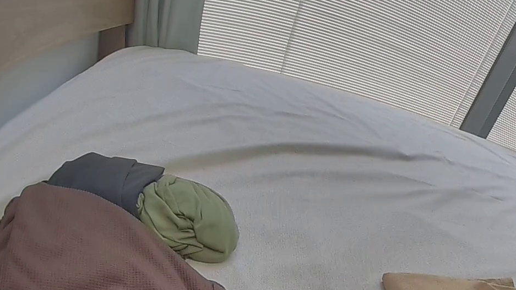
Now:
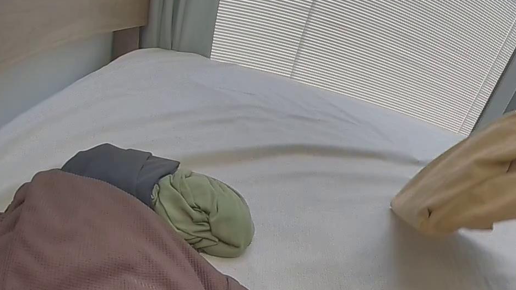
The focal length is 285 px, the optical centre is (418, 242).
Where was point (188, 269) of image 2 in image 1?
[175, 278]
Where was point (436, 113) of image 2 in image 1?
[426, 104]
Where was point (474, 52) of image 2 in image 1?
[465, 43]
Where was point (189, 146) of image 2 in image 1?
[175, 149]
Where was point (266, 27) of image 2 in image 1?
[253, 21]
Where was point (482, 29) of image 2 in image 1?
[473, 20]
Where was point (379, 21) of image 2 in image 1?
[368, 13]
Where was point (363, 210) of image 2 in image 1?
[348, 209]
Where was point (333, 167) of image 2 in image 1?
[319, 165]
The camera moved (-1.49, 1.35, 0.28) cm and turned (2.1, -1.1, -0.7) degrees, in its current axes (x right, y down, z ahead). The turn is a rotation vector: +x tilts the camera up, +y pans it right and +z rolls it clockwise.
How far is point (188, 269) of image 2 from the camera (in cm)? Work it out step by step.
Same point in image 1: (175, 278)
Lens distortion: too large to triangulate
Depth ≈ 21.0 cm
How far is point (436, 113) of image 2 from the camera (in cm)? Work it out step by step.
Same point in image 1: (426, 104)
Lens distortion: too large to triangulate
Depth ≈ 137.3 cm
